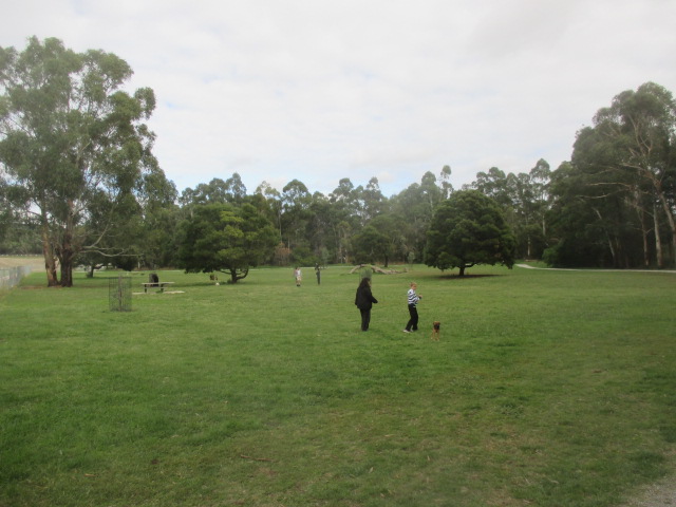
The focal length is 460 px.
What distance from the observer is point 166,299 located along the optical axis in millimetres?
22828

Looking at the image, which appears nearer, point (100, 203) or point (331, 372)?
point (331, 372)

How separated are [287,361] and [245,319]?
258 inches

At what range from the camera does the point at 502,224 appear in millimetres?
40906

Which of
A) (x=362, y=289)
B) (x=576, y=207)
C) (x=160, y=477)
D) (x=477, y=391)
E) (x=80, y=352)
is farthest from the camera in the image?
(x=576, y=207)

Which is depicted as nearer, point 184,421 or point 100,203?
point 184,421

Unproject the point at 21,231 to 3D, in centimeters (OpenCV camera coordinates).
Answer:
(-2339, -160, 3366)

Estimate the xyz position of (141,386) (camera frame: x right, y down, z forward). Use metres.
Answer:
(-3.18, 2.14, 7.35)

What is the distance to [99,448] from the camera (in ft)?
16.6

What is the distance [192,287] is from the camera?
3284cm

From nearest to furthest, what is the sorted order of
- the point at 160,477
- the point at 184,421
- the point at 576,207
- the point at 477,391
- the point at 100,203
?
the point at 160,477
the point at 184,421
the point at 477,391
the point at 100,203
the point at 576,207

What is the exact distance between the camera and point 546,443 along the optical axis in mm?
5031

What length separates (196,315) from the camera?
16.4 metres

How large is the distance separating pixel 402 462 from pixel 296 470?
108 cm

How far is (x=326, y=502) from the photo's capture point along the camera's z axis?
154 inches

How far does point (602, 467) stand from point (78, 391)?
7.07m

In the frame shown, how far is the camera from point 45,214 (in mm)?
32562

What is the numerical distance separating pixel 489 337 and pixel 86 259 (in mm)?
51204

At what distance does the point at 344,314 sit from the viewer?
1630 centimetres

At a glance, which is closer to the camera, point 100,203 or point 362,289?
point 362,289

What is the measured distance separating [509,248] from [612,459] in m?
36.5

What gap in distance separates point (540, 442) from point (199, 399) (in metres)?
4.59

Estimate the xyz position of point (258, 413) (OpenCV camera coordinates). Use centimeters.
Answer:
(-108, 217, 617)
